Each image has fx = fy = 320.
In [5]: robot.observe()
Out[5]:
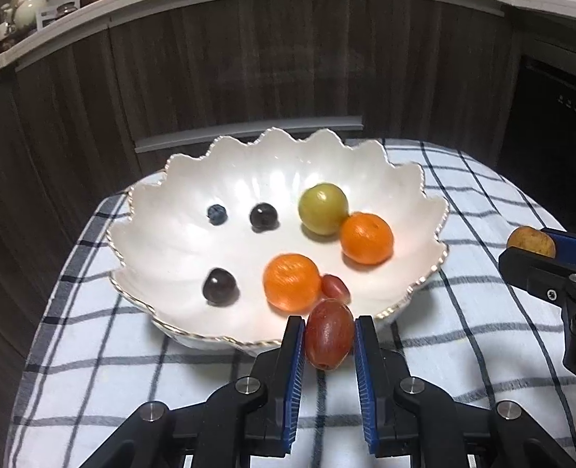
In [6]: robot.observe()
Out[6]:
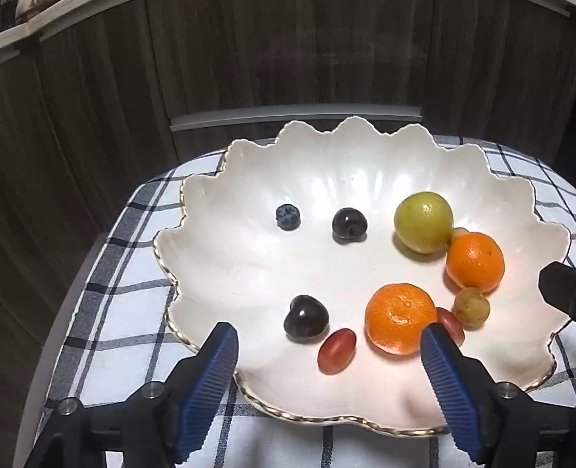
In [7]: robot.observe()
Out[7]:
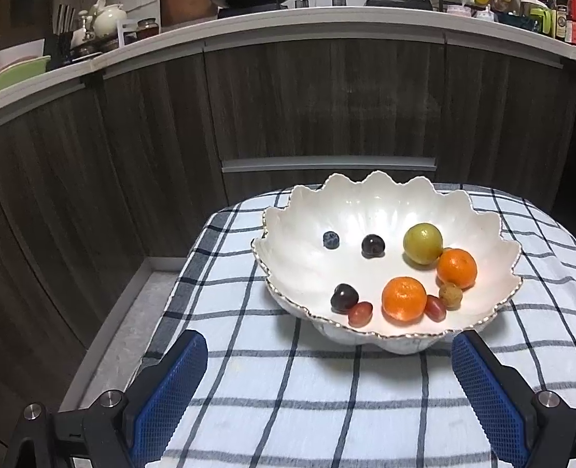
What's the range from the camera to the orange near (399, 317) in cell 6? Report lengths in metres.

0.168

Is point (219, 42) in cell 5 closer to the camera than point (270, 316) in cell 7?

No

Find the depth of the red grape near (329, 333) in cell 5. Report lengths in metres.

0.113

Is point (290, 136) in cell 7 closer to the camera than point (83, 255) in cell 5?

No

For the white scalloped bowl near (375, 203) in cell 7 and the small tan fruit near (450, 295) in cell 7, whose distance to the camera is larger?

white scalloped bowl

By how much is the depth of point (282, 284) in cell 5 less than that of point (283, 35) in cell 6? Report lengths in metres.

0.331

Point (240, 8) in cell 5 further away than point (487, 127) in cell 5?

No

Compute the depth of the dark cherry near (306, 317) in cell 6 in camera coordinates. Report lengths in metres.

0.189

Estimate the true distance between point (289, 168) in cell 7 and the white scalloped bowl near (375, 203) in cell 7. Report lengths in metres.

0.455

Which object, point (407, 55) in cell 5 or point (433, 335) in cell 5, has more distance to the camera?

point (407, 55) in cell 5

